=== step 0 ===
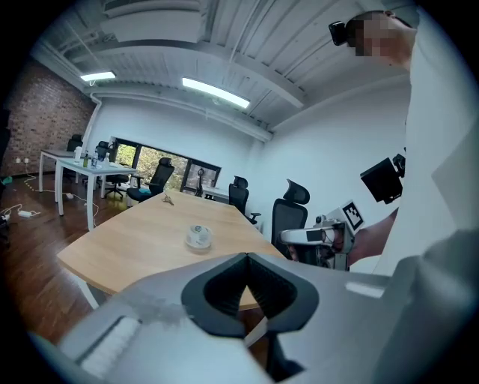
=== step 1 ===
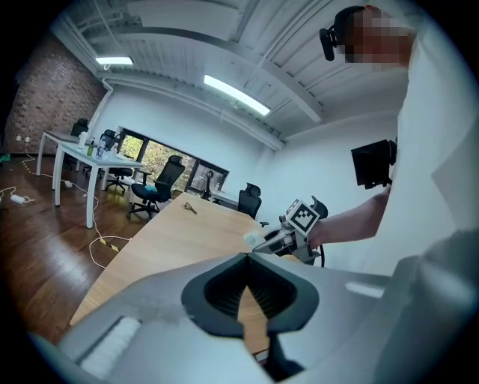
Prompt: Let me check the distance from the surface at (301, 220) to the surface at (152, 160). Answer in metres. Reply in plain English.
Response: Around 3.46 meters.

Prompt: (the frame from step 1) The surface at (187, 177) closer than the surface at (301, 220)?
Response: No.

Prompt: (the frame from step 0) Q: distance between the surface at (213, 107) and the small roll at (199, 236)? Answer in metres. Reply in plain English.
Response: Somewhere around 2.71 meters.

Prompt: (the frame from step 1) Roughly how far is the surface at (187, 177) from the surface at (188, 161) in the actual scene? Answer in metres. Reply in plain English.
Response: About 0.41 meters, straight-line.

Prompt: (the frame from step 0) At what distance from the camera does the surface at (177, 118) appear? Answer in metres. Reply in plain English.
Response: It's roughly 2.42 meters from the lens.

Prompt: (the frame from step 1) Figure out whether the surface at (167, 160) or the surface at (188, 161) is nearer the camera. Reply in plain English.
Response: It looks like the surface at (167, 160) is nearer.

